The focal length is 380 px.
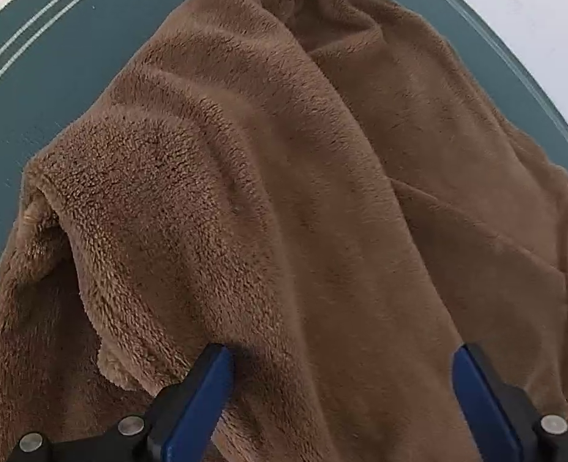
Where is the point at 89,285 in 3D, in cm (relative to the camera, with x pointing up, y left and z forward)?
(-1.5, 5.8, 9.9)

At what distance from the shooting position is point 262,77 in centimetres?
15.1

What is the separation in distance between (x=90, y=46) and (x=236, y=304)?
0.180 meters

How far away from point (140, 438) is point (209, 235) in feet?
0.206

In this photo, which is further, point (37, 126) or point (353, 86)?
point (353, 86)

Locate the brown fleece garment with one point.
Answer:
(301, 213)

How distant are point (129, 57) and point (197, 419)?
7.70 inches

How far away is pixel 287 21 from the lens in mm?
218

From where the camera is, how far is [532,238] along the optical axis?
26.6 centimetres

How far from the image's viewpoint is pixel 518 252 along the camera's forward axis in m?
0.237

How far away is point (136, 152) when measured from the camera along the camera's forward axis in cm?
11.1

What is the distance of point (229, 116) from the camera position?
0.130m

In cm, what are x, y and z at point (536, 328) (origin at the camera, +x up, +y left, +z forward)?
(-7.5, -19.3, 23.6)

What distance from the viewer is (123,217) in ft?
0.348

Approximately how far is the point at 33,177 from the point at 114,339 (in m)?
0.055

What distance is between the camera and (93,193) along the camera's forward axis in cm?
10.2

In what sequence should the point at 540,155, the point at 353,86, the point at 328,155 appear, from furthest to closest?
the point at 540,155 → the point at 353,86 → the point at 328,155
